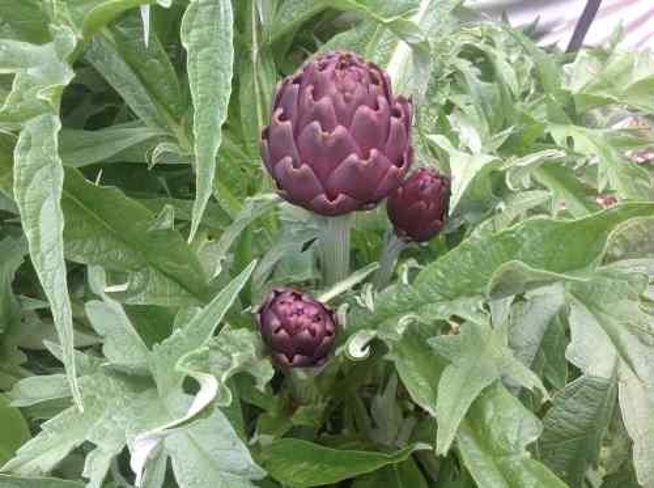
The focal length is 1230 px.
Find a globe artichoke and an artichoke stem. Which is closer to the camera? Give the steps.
Globe artichoke: pixel (338, 135), depth ≈ 69.6 cm
Artichoke stem: pixel (334, 247), depth ≈ 79.2 cm
Depths: 69.6 < 79.2
Answer: globe artichoke
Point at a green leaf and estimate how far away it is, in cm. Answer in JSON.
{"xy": [45, 223], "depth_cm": 68.0}
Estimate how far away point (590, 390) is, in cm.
85.5
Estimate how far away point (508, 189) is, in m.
0.842
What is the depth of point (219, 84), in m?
0.697
